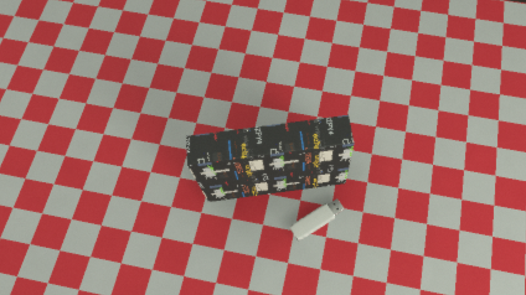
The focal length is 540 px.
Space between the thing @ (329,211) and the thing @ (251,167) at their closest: 1.5cm
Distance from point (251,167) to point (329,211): 10.1cm
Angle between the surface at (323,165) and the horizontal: 90 degrees
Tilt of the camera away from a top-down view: 22 degrees
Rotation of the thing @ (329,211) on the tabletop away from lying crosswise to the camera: 31 degrees
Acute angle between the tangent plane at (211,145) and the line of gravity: 90 degrees
